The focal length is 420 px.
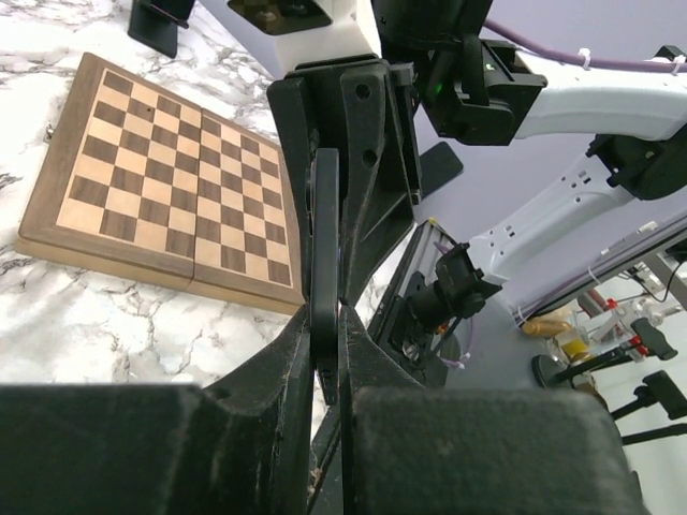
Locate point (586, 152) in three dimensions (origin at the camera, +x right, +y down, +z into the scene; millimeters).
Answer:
(275, -126, 477)

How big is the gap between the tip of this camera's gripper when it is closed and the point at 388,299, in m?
0.506

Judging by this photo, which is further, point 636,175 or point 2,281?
point 636,175

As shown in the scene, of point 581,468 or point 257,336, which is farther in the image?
point 257,336

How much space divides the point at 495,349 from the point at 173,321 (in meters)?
0.599

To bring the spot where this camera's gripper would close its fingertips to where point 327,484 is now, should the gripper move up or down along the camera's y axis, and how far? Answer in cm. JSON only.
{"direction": "down", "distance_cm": 19.9}

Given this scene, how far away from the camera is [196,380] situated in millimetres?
386

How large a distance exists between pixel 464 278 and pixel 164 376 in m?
0.394

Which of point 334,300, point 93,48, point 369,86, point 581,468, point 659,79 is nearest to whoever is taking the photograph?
point 581,468

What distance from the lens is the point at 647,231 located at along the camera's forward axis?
2.492ft

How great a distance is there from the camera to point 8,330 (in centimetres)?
31.2

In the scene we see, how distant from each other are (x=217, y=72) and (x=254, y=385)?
2.431 feet

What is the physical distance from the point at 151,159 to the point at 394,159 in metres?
0.340

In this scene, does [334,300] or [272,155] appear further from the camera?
[272,155]

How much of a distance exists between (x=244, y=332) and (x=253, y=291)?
1.76 inches

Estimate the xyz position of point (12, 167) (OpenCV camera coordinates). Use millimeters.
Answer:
(-308, -87, 383)

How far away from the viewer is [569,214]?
1.610 feet

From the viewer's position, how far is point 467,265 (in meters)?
0.582

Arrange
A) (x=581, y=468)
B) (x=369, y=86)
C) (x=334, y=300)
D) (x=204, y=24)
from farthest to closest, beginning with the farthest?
(x=204, y=24), (x=369, y=86), (x=334, y=300), (x=581, y=468)

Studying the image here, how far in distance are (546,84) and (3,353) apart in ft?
1.475

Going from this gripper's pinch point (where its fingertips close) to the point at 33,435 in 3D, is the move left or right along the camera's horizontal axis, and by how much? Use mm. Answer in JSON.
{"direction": "left", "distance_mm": 17}

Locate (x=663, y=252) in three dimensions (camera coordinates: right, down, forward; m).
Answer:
(0.587, -0.019, 0.768)

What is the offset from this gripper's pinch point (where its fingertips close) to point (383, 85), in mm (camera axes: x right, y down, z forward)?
(25, -105, 55)

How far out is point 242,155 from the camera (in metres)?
0.578

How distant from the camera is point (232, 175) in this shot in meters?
0.539

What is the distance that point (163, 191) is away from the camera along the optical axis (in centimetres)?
45.2

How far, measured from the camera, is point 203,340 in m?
0.413
